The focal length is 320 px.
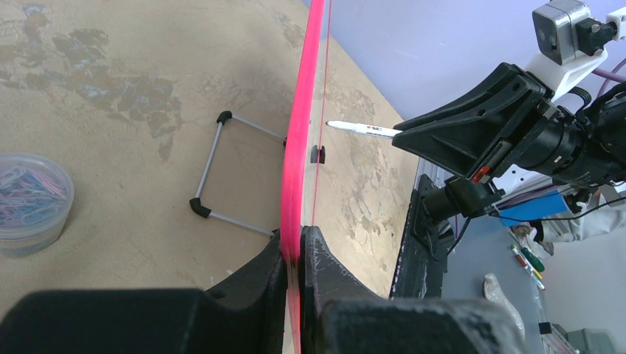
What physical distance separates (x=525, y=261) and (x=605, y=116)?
0.783 m

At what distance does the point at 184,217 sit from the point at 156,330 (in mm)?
321

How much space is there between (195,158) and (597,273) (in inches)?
48.20

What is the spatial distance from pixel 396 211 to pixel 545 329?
1.862ft

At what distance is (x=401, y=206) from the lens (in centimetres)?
62.6

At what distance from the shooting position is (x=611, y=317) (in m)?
0.931

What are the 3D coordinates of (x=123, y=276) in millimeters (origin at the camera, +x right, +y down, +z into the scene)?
(-166, 82, 269)

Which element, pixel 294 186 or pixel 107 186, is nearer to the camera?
pixel 294 186

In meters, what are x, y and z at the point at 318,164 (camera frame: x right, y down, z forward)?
(0.001, -0.026, 0.508)

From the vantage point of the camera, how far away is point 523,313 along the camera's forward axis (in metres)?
0.773

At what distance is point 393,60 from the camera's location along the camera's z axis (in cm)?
80.0

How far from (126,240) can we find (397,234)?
0.433 meters

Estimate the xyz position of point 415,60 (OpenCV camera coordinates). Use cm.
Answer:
(24.4, -29.6, 78.3)

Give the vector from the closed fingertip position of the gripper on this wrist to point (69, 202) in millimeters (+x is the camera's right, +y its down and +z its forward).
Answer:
(-168, -9, 74)

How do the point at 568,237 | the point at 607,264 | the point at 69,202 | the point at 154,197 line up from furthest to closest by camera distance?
1. the point at 607,264
2. the point at 568,237
3. the point at 154,197
4. the point at 69,202

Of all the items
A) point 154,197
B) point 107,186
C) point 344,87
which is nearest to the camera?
point 107,186

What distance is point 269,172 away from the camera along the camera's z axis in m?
0.433

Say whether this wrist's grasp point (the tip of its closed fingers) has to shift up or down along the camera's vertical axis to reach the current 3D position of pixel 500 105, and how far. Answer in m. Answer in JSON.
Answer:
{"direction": "up", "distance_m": 0.089}

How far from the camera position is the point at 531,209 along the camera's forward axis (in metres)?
0.834

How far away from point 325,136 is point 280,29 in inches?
9.49

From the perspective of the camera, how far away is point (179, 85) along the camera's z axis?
39.7cm

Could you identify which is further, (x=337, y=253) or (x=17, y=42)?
(x=337, y=253)

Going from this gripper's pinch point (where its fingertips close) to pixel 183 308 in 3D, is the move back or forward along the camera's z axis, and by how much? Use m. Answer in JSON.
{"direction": "back", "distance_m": 0.116}

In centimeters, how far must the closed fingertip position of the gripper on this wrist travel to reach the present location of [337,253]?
32.0

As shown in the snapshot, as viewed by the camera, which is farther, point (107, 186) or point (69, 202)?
point (107, 186)

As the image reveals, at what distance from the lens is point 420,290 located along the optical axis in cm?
53.3

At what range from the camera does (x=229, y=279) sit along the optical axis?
0.279 feet
